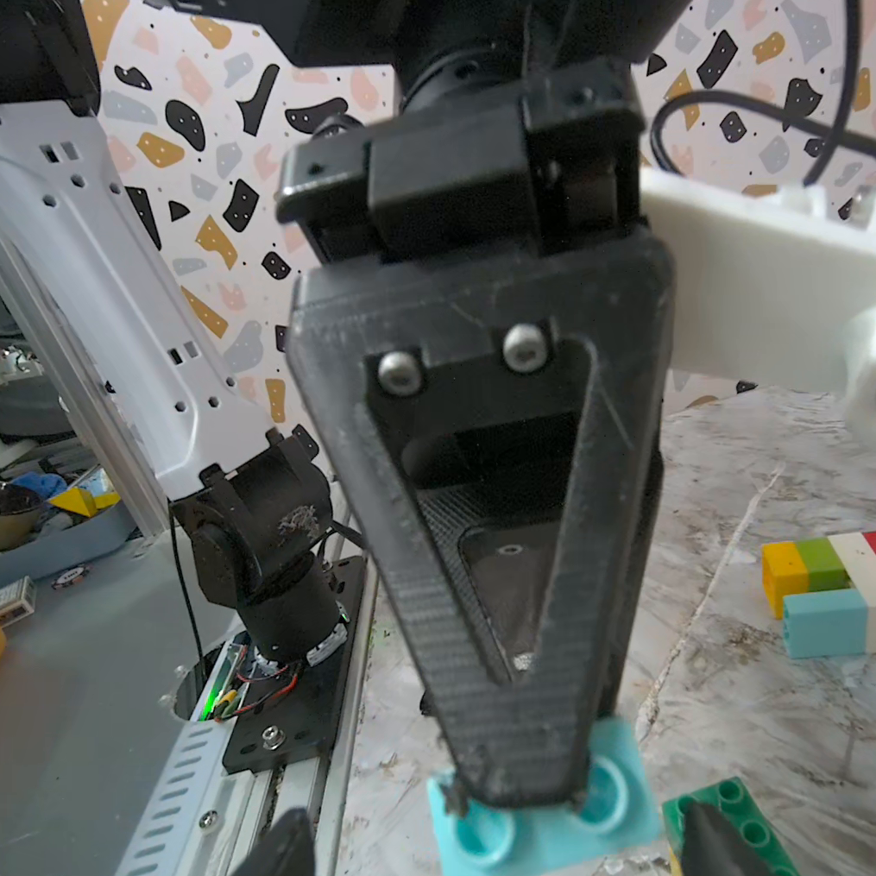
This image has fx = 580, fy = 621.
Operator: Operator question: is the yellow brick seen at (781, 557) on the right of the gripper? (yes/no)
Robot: Yes
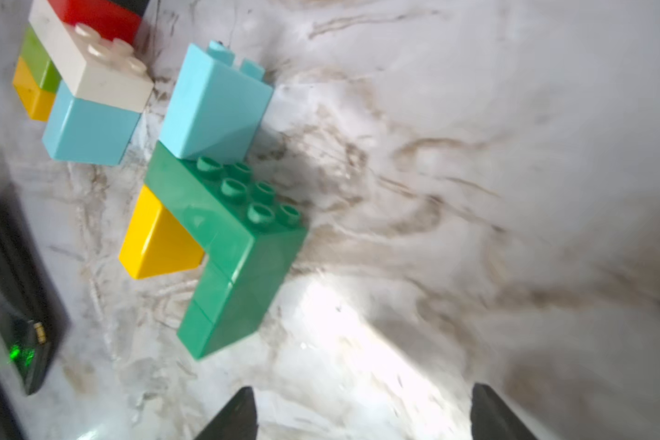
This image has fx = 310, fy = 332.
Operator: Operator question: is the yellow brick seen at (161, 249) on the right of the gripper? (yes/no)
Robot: No
